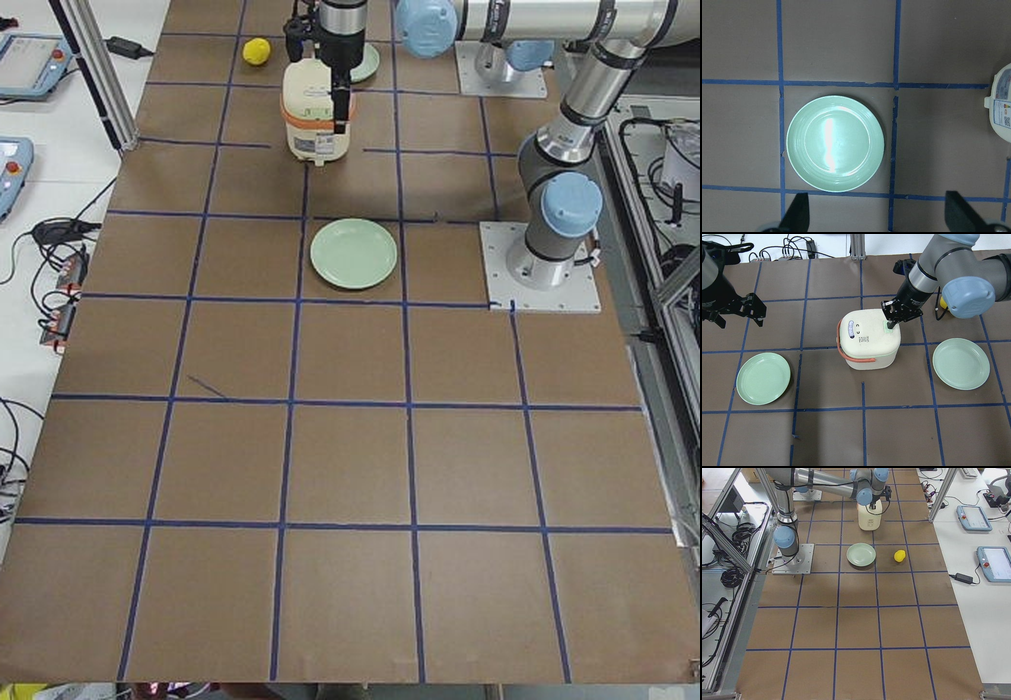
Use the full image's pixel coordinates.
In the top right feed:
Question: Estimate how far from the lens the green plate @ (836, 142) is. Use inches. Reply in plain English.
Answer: Along the camera's viewing axis, the green plate @ (836, 142) is 18.9 inches out.

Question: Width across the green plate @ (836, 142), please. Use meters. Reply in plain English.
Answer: The width of the green plate @ (836, 142) is 0.206 meters.

